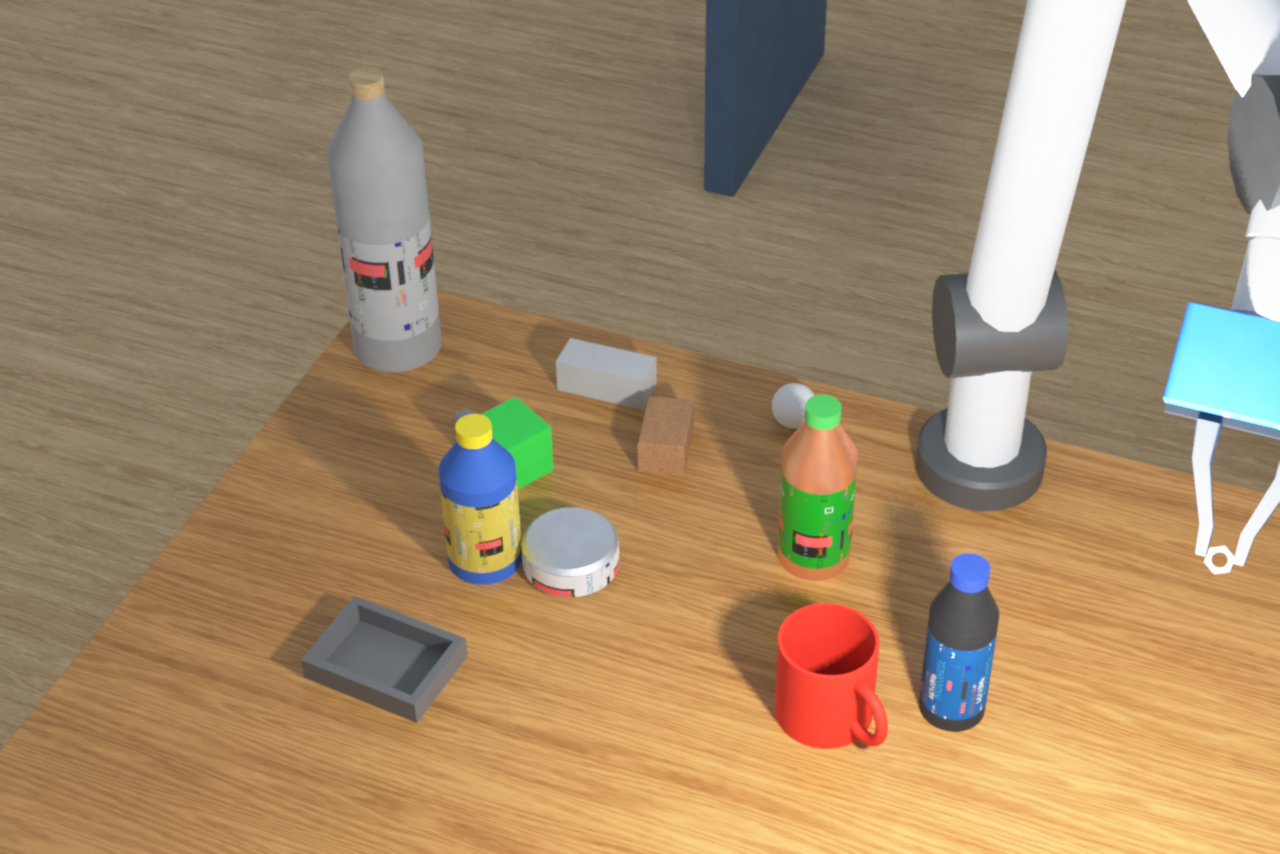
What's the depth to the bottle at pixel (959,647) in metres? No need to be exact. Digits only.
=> 1.6
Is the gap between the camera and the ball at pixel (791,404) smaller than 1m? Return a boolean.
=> false
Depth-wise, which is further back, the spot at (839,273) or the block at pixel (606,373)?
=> spot at (839,273)
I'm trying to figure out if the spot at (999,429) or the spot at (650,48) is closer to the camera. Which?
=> spot at (999,429)
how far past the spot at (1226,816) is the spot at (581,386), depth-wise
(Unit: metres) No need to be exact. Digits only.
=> 0.4
